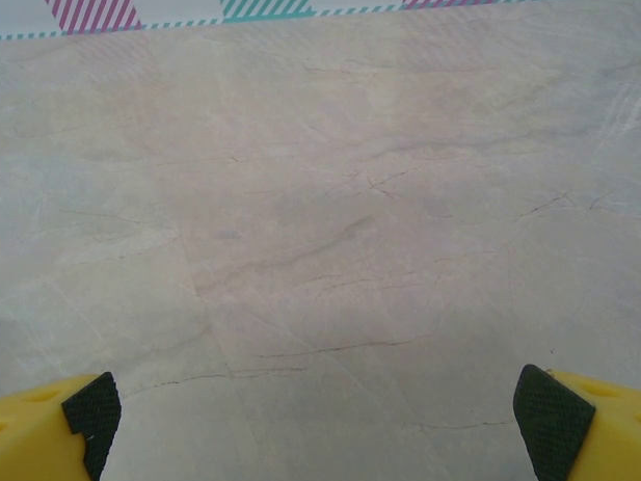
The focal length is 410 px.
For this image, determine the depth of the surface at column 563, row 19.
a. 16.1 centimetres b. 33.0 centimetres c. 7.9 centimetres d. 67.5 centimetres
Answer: b. 33.0 centimetres
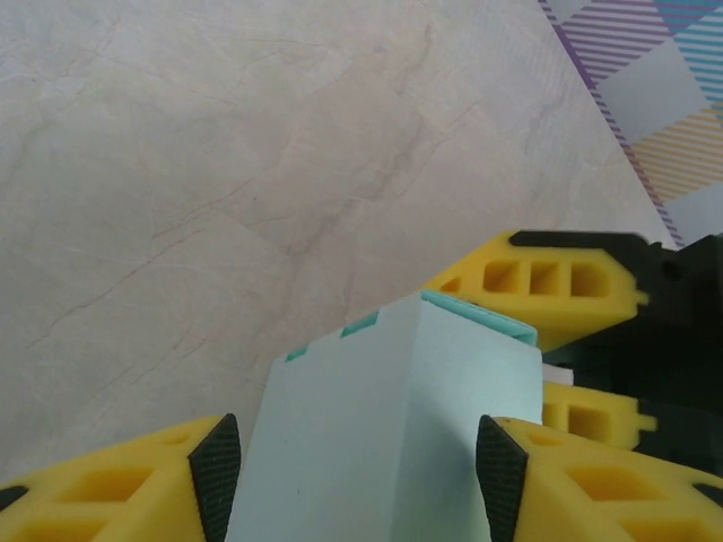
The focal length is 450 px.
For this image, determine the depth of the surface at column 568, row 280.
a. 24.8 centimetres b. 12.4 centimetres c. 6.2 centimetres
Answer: b. 12.4 centimetres
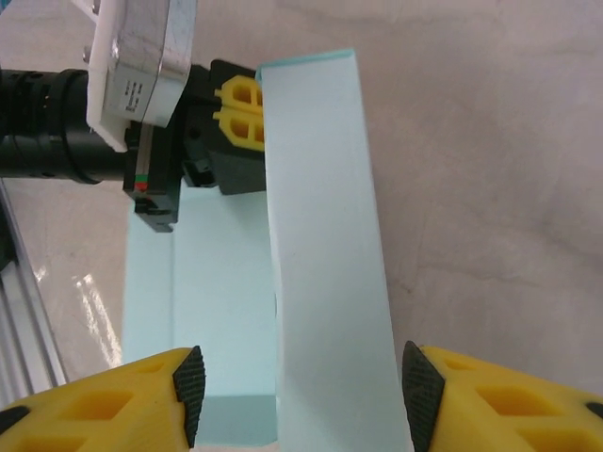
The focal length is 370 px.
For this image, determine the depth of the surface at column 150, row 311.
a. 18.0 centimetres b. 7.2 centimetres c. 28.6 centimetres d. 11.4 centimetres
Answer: c. 28.6 centimetres
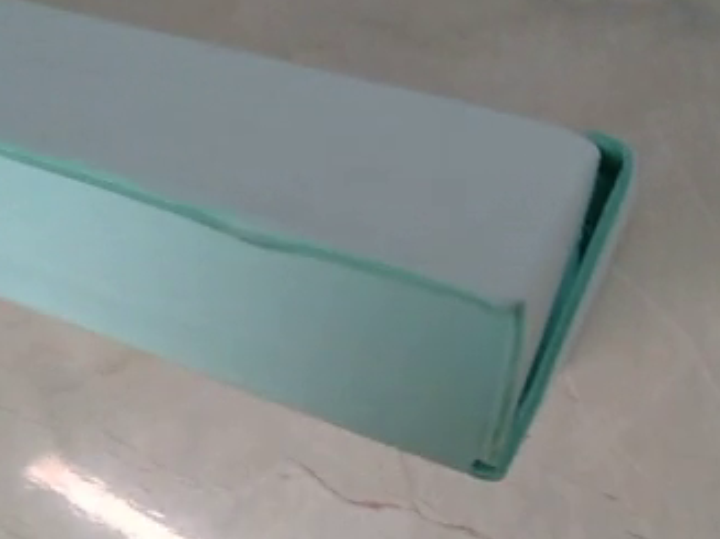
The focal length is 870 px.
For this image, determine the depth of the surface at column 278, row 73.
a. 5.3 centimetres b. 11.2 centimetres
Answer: b. 11.2 centimetres
